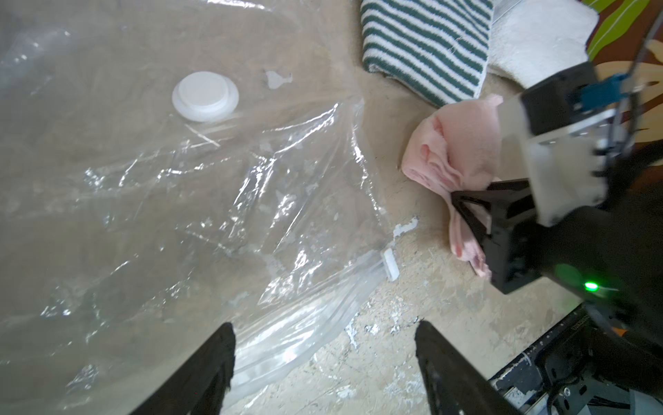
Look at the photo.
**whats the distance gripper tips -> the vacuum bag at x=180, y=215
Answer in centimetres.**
About 17.7 centimeters.

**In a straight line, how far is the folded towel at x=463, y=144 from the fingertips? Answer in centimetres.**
About 22.7 centimeters.

